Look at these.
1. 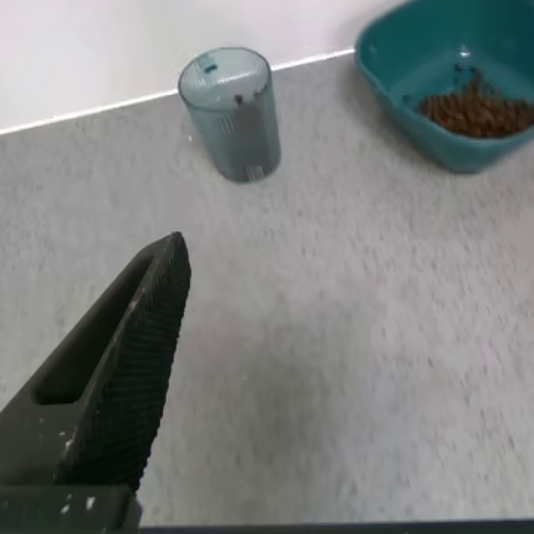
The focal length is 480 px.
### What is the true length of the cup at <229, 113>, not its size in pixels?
I'd guess 5.0 inches.

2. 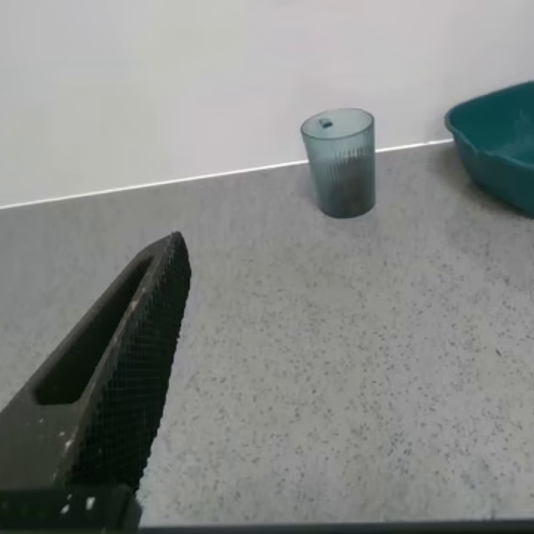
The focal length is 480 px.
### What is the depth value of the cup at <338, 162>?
It's about 20.9 inches away.

